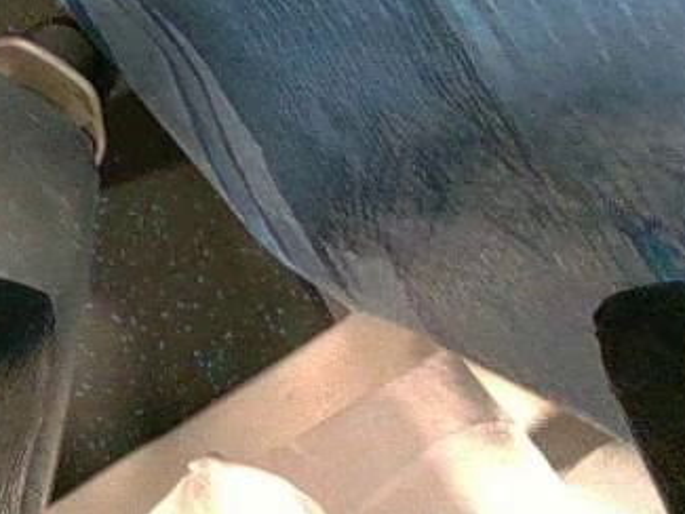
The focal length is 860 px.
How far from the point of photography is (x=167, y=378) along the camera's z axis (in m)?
0.66

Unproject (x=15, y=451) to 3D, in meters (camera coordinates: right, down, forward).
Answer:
(-0.033, 0.020, 0.084)

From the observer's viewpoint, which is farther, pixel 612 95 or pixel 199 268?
pixel 199 268

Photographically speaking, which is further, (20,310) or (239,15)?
(239,15)

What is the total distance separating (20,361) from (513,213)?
79 mm

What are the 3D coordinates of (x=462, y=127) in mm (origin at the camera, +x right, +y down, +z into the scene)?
(16, -18, 123)

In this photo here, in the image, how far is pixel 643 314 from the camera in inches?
3.94

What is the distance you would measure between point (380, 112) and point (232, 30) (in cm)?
3.9

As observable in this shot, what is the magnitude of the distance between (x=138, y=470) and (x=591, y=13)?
622 millimetres

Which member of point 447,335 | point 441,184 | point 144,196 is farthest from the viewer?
point 144,196

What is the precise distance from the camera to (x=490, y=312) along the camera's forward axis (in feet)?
0.58

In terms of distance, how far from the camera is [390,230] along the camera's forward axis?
0.591 feet

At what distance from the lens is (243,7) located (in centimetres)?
14.7

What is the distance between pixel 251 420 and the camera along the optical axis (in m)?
0.66

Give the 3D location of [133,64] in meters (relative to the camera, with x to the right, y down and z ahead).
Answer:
(-0.075, -0.070, 0.299)

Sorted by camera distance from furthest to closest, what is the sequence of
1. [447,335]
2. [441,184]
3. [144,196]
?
[144,196] → [447,335] → [441,184]

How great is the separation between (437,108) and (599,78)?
3.2 cm

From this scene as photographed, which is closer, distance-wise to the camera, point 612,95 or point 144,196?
point 612,95

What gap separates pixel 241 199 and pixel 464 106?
0.758 feet

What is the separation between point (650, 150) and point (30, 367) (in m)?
0.07

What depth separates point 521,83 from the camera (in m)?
0.10

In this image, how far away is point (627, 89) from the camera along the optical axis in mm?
94

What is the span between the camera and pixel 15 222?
0.14m
